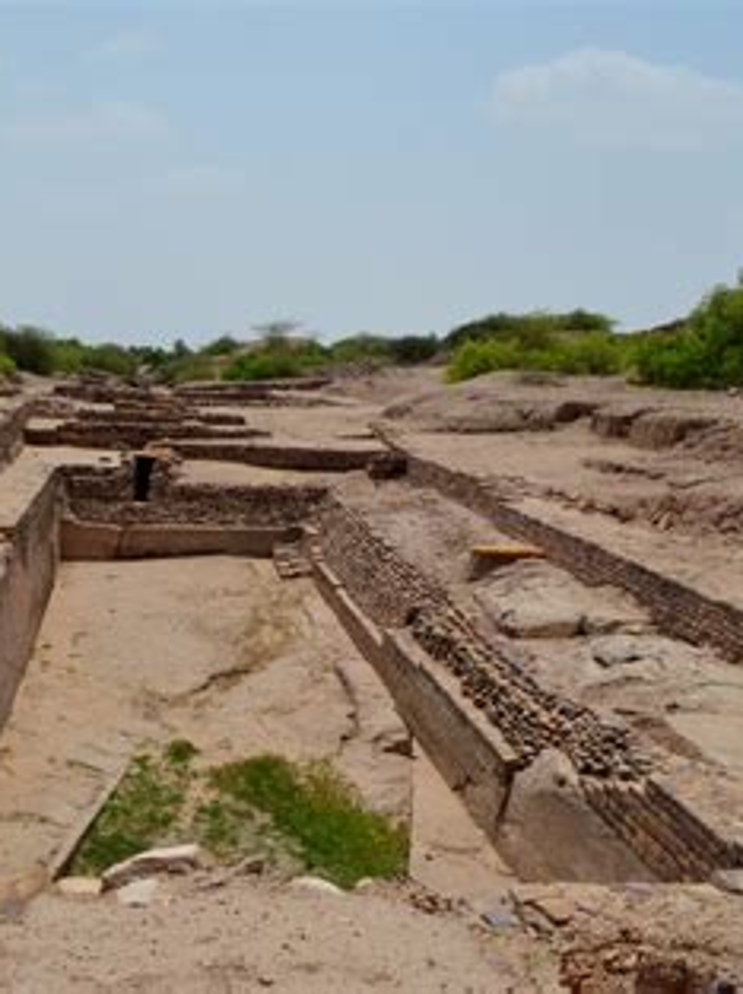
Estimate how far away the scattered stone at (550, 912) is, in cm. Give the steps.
Opposite edges: (517, 900), (576, 917)
Real span: about 22.3 cm
Span in the image = sqrt((576 - 517)^2 + (917 - 900)^2) = 61 px
Focal length: about 1120 px
Depth = focal length * real span / span in the image = 1120 * 22.3 / 61 = 409.4 cm
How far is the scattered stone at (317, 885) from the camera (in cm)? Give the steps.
Opposite edges: (291, 880), (345, 892)
Real span: about 20.8 cm
Span in the image = sqrt((345 - 291)^2 + (892 - 880)^2) = 55 px
Depth = focal length * real span / span in the image = 1120 * 20.8 / 55 = 423.6 cm
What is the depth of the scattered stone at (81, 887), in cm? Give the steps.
Opposite edges: (55, 886), (103, 887)
Real span: about 18.2 cm
Span in the image = sqrt((103 - 55)^2 + (887 - 886)^2) = 48 px
Depth = focal length * real span / span in the image = 1120 * 18.2 / 48 = 424.7 cm
